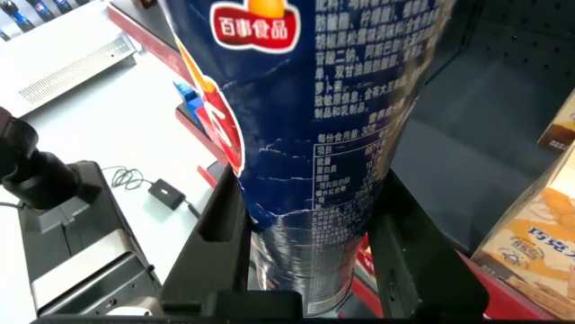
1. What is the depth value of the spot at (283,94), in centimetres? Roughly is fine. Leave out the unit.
5
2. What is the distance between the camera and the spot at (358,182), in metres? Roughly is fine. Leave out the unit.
0.07
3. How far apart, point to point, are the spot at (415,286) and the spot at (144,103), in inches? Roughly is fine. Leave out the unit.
82
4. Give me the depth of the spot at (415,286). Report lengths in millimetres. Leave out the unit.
70
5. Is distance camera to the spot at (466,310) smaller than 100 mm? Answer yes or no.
Yes.
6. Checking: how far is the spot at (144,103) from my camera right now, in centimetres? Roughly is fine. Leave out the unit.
188
